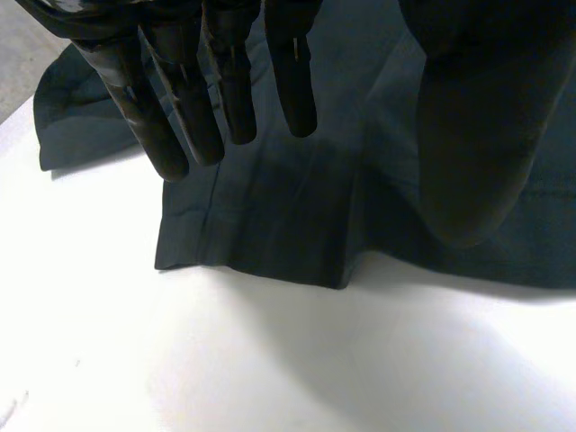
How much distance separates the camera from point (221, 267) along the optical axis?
8.09 inches

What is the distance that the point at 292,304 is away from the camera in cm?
17.8

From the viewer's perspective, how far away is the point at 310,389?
0.155 meters

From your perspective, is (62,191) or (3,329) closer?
(3,329)

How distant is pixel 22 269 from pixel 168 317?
178mm

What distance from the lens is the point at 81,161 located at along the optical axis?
352 millimetres

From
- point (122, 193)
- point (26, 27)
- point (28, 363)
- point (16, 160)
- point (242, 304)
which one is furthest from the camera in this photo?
point (26, 27)

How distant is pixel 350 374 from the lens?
0.501 ft

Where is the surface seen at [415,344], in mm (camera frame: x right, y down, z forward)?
(54, 54, 151)

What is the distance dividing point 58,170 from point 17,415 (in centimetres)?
25.0

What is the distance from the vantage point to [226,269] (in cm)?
20.4

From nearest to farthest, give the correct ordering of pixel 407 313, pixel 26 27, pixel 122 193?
pixel 407 313, pixel 122 193, pixel 26 27

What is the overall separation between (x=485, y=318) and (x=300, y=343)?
8.2 cm

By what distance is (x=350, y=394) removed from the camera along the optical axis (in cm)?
14.9

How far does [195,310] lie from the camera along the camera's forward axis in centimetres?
19.8

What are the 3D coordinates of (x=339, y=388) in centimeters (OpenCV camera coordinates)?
(2.2, 7.3, 15.1)

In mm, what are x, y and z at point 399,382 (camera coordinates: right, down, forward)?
(46, 68, 145)

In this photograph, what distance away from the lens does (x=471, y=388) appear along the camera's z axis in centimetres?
13.7

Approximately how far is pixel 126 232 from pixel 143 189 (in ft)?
0.130

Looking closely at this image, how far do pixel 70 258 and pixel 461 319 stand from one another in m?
0.272

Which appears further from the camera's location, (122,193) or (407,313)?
(122,193)

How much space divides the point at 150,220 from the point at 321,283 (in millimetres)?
143

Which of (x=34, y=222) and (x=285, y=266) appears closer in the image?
(x=285, y=266)
